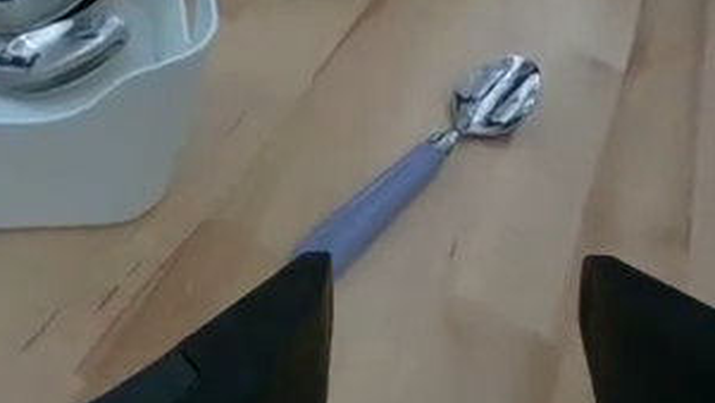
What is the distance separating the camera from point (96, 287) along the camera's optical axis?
10.06 inches

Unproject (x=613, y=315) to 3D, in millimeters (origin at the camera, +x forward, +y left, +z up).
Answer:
(92, -31, -14)

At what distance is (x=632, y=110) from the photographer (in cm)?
39.4

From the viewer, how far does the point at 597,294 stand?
3.85 inches

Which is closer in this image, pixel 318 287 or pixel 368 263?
pixel 318 287

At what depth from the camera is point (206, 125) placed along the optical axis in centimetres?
31.3

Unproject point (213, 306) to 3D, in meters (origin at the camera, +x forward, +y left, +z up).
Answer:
(0.263, 0.048, -0.035)

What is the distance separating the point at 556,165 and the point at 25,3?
0.235 m

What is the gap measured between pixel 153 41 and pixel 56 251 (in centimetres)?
10.3

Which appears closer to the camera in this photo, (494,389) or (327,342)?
(327,342)

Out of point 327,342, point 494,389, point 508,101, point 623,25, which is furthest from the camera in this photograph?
point 623,25

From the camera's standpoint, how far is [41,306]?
247 mm

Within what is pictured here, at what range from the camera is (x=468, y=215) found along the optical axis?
0.317m

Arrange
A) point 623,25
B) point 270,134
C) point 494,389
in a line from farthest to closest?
point 623,25 > point 270,134 > point 494,389

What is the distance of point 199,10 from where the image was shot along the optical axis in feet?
0.816

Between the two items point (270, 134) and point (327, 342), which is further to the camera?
point (270, 134)

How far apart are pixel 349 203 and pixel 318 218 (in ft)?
0.044

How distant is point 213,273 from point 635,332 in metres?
0.202

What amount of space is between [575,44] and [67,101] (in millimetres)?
267

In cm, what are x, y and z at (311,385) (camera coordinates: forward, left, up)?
(9.1, 0.5, -2.1)

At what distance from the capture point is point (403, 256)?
0.971 feet

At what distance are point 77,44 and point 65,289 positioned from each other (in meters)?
0.098

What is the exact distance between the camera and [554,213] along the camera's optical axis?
33.1cm
